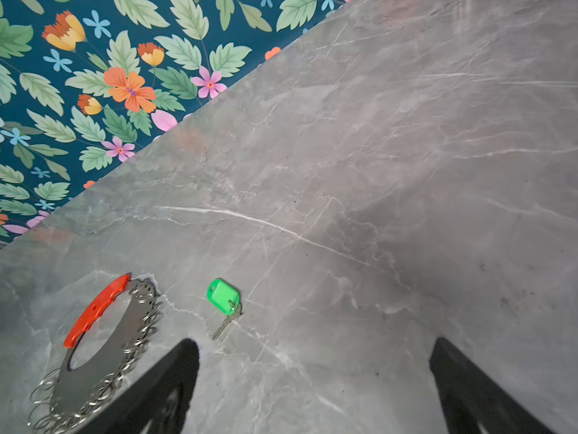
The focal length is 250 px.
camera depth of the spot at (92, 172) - 59.3 cm.
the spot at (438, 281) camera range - 16.5 cm.
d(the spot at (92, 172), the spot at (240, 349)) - 57.6 cm.
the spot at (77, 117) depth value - 49.7 cm.
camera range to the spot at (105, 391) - 28.9 cm.
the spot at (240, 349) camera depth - 22.5 cm.
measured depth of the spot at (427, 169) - 20.0 cm.
